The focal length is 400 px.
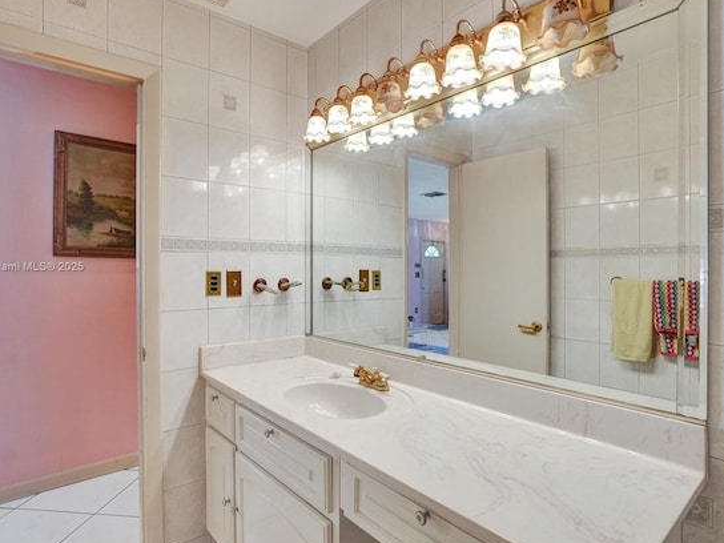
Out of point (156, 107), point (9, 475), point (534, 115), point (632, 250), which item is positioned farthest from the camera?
point (9, 475)

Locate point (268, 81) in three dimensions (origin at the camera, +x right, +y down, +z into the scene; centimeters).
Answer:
(-47, -94, 194)

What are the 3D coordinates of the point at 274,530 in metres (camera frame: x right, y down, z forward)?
(-0.27, 0.81, 1.24)

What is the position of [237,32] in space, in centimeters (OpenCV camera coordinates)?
(-59, -112, 184)

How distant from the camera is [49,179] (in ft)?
7.11

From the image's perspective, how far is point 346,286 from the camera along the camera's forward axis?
2.02 meters

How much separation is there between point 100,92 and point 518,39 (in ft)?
7.79

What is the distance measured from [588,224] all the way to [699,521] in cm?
74

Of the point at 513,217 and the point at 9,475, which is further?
the point at 9,475

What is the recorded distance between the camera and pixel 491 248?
1.47 meters

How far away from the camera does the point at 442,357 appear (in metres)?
1.51

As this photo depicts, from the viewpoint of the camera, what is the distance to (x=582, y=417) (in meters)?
1.08

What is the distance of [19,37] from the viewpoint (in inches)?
52.3

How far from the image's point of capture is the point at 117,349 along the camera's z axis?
2419mm

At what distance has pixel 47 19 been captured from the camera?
1383mm

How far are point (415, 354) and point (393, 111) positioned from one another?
983mm

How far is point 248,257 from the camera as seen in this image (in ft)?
6.15

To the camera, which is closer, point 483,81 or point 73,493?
point 483,81

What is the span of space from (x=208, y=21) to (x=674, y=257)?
195 cm

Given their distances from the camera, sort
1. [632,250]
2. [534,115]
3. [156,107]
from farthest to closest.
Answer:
[156,107] > [534,115] > [632,250]

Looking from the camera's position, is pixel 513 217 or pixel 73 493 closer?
pixel 513 217

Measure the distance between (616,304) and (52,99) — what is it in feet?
9.46

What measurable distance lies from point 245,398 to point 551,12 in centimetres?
150
